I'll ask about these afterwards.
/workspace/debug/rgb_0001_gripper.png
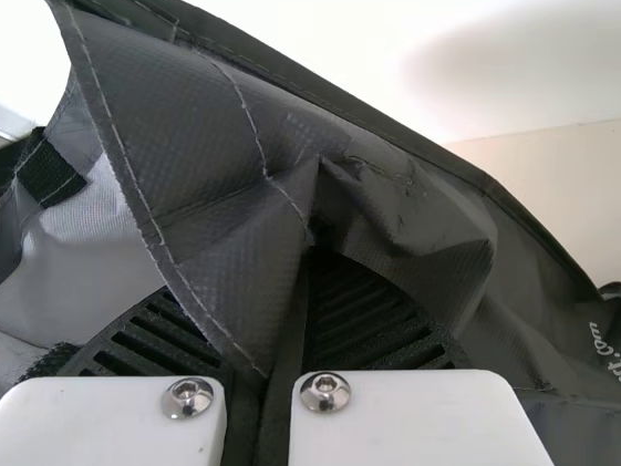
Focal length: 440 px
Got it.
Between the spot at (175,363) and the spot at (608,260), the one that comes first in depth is the spot at (175,363).
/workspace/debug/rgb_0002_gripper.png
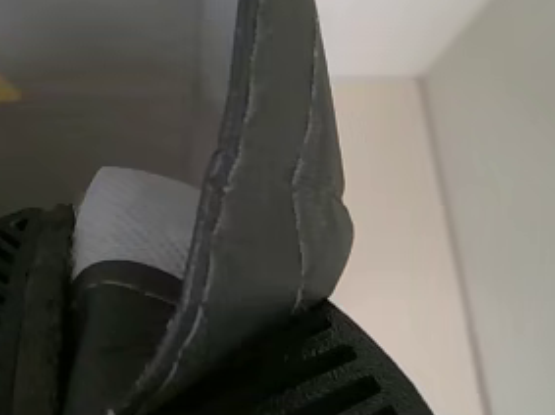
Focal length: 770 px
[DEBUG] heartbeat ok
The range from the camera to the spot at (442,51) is 55 cm.
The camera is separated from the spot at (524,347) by 48 cm.
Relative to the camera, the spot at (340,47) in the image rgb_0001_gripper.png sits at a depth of 45 cm.
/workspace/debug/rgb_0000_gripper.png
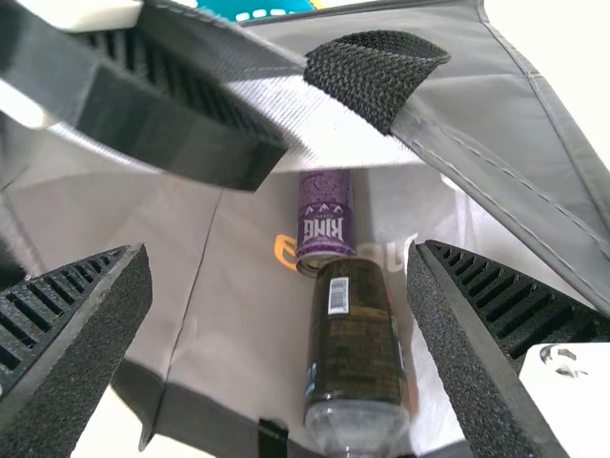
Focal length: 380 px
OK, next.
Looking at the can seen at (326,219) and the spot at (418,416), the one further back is the can seen at (326,219).
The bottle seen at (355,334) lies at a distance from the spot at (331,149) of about 17 cm.
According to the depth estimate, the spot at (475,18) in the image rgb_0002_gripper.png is 52 cm from the camera.
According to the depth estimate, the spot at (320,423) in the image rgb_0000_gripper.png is 25 cm from the camera.
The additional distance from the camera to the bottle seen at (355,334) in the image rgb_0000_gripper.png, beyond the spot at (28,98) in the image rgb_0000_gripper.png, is 16 cm.
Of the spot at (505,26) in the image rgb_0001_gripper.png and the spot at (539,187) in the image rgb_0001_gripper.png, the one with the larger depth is the spot at (539,187) in the image rgb_0001_gripper.png.
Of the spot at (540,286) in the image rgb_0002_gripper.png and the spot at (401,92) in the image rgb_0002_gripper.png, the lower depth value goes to the spot at (540,286) in the image rgb_0002_gripper.png.
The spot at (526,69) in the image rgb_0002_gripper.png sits 47 cm from the camera.
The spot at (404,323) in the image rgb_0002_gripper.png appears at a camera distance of 52 cm.
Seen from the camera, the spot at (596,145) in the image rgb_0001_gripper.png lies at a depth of 39 cm.
